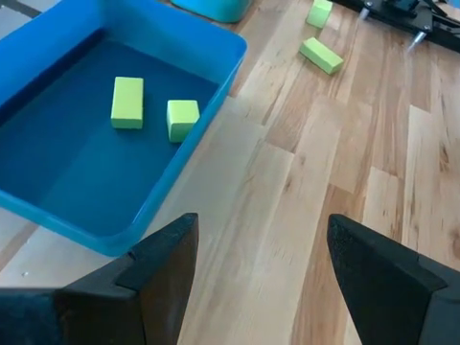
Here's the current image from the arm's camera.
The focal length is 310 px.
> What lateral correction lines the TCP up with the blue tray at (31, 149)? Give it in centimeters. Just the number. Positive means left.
+20.5
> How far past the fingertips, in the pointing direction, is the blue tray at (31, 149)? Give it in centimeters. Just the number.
17.9
